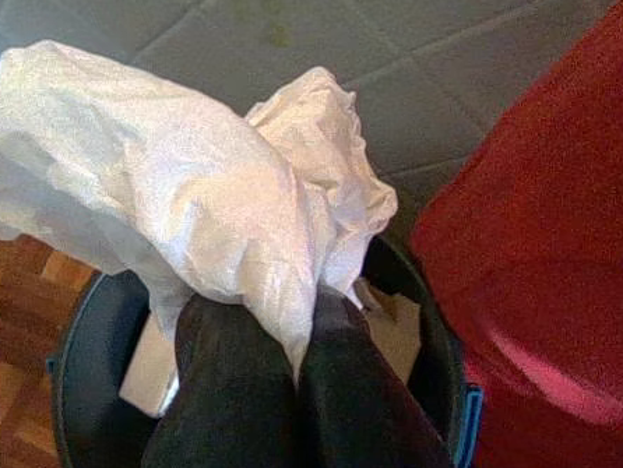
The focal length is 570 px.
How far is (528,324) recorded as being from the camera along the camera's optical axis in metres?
0.273

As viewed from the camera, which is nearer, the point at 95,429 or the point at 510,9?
the point at 510,9

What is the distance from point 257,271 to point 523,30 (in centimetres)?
28.7

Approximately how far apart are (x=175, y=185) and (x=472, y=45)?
0.961ft

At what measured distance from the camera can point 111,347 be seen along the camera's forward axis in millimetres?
465

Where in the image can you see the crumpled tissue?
(125,183)

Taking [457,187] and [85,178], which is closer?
[85,178]

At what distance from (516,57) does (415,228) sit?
114 mm

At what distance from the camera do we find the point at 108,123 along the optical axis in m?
0.079

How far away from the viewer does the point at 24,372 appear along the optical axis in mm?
723

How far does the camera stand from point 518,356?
1.014 feet

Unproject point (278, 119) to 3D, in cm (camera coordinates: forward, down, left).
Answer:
(10.8, -2.2, 0.6)

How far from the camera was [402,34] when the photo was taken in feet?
1.115

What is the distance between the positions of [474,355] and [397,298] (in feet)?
0.251

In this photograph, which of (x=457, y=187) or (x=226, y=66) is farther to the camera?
(x=226, y=66)

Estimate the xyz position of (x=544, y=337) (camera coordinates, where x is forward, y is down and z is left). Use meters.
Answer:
(0.272, 0.049, -0.109)

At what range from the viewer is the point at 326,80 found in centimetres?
14.0

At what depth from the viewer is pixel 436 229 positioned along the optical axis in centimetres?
32.7
